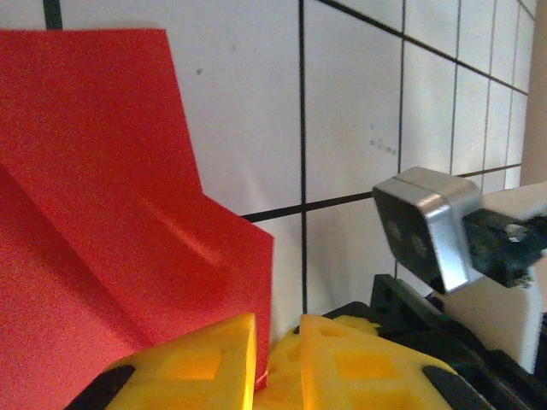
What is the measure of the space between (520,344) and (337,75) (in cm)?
14.4

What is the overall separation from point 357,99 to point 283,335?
133mm

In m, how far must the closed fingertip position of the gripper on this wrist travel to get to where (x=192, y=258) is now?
0.047

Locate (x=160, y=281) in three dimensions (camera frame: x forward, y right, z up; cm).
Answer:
(11.7, -3.9, -2.6)

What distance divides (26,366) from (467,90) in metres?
0.364

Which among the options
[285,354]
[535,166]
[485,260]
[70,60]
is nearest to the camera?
[70,60]

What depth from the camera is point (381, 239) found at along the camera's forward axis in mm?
225

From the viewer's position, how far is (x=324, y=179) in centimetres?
17.6

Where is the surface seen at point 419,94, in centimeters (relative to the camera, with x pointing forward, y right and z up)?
(24.3, 10.6, 8.1)

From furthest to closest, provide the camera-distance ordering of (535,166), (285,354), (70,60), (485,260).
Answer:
(535,166) > (285,354) > (485,260) > (70,60)

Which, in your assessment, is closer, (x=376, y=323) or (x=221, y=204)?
(x=221, y=204)

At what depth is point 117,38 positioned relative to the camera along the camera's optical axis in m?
0.100

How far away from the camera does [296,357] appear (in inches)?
5.87

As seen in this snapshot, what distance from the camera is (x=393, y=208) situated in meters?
0.137

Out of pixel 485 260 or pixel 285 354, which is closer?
pixel 485 260

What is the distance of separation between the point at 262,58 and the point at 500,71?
1.203 feet

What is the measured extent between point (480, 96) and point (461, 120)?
6.0 centimetres

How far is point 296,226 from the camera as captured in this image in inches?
6.49

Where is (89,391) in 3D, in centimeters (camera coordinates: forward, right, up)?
(5.7, -3.1, -3.1)

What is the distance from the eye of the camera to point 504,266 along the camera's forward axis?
0.112m

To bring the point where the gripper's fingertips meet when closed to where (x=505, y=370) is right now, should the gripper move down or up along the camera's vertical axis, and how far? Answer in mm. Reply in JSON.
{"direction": "down", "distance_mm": 26}

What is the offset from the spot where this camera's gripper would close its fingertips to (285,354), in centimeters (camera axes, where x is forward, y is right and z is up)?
(5.8, 0.5, -3.2)

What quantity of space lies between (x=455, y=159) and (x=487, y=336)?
0.678 ft

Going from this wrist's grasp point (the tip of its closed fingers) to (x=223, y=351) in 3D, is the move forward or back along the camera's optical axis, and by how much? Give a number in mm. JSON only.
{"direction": "back", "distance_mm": 24}

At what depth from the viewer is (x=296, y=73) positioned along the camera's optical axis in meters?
0.154

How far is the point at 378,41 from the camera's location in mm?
198
